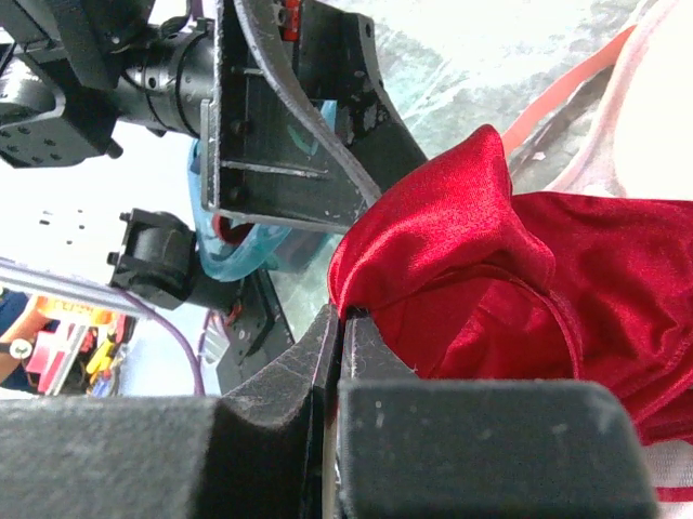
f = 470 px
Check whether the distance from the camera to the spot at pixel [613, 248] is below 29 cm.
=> Yes.
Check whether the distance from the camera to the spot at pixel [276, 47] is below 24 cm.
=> Yes.
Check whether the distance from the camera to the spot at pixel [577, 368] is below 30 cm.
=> Yes.
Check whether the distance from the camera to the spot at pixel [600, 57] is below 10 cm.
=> No.
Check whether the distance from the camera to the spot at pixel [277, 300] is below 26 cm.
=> No.
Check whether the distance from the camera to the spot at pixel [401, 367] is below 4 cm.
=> No.
